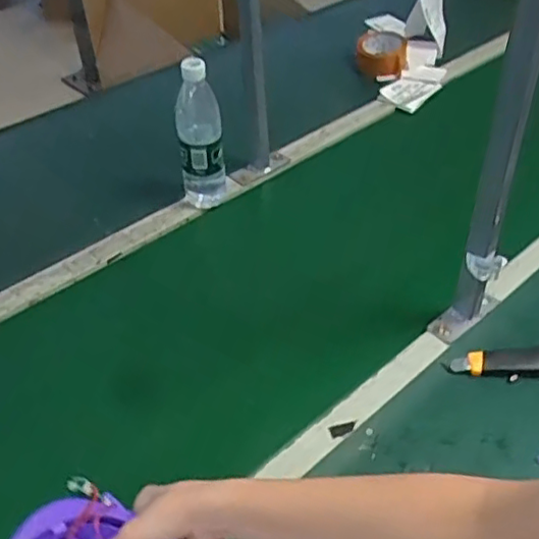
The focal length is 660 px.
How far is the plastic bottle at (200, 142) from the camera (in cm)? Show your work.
Opposite edges: (189, 56), (208, 208)
Physical span ≈ 22.6 cm
Span in pixels = √((208 - 189)² + (208 - 56)²) = 153 px
Depth = focal length × physical span / span in pixels = 660 × 22.6 / 153 = 97.5 cm
